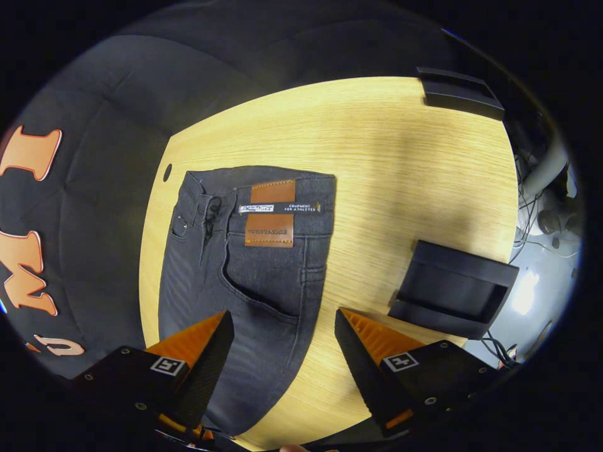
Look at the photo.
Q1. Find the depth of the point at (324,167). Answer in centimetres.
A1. Estimated at 18.0 cm.

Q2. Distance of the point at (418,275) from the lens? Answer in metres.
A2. I'd say 0.121 m.

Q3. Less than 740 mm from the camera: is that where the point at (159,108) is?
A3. Yes

